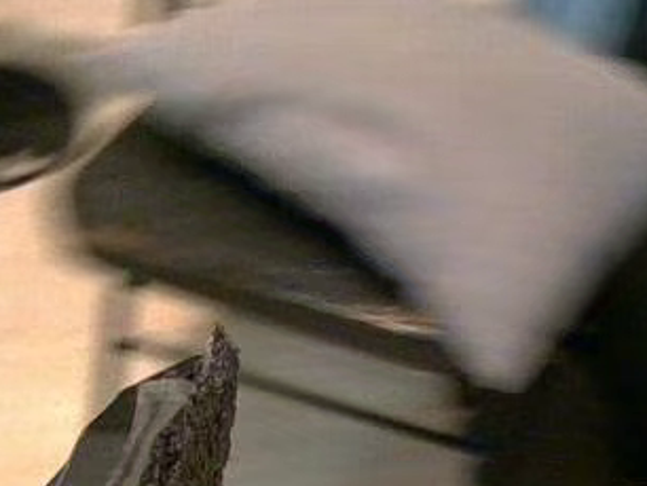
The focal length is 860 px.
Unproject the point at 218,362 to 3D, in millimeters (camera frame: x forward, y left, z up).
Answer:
(107, 13, -15)

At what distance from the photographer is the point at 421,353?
60.9 cm

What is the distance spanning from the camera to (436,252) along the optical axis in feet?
1.779

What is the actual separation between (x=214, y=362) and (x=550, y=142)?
1.672 ft

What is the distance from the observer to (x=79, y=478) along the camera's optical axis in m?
0.082

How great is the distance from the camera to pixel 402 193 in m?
0.565

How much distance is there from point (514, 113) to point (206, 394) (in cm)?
53.3

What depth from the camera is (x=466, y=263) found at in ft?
1.747

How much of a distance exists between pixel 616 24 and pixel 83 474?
0.854m

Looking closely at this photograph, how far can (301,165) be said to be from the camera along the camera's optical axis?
61.9 cm

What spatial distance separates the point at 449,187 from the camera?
55.8cm

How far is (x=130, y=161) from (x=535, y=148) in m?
0.362

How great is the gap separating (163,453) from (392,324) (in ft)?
1.718

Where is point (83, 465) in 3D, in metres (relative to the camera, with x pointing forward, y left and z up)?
(0.084, 0.023, -0.022)

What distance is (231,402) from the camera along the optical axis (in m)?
0.118

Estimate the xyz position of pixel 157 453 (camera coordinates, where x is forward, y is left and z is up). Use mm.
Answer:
(85, 16, -21)

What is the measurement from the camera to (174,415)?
9.0cm
